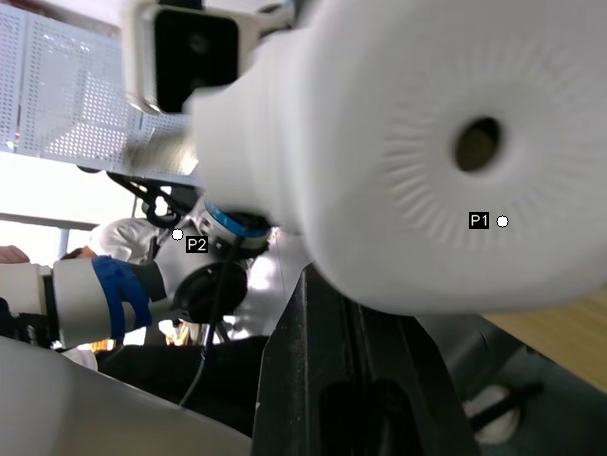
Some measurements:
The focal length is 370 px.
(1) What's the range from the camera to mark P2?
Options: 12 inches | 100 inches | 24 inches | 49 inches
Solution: 12 inches
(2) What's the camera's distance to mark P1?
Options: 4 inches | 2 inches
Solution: 2 inches
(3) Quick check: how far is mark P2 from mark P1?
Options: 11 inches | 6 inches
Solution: 11 inches
